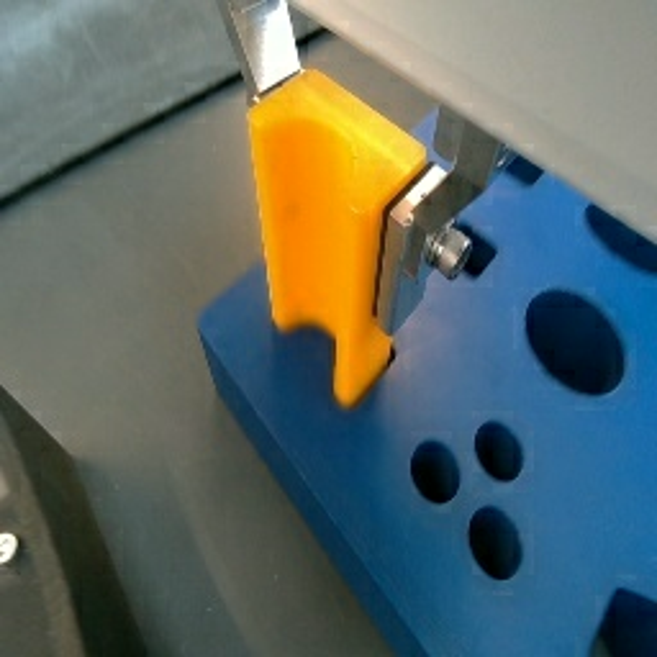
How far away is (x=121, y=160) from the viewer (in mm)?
308

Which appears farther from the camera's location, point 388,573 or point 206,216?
point 206,216

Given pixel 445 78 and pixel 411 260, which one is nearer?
pixel 445 78

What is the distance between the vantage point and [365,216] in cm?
11.1

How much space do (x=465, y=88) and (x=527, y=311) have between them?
140 millimetres

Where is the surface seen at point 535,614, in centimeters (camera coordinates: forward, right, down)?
(13.1, 7.1, 7.1)

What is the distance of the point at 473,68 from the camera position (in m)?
0.069

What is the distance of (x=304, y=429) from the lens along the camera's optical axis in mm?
159

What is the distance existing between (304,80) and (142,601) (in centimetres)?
17.6

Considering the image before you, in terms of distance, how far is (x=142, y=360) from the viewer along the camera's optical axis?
0.757 ft

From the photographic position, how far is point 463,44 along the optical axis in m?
0.069

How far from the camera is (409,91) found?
348 mm

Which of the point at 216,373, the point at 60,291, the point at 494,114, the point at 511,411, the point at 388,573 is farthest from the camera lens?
the point at 60,291

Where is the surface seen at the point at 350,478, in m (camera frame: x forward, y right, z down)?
(0.151, 0.011, 0.042)

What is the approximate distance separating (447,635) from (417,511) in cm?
3.0

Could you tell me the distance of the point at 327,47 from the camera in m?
0.377

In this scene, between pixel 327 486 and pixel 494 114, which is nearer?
pixel 494 114

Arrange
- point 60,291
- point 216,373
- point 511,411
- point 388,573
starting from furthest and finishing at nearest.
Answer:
1. point 60,291
2. point 216,373
3. point 511,411
4. point 388,573

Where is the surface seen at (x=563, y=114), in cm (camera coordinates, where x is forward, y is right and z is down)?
(6.2, 3.8, -2.5)

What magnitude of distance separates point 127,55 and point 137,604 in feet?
0.966

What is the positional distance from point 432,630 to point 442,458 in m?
0.048

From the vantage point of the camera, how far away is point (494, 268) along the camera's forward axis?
0.195m

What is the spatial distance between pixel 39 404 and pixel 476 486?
225 mm
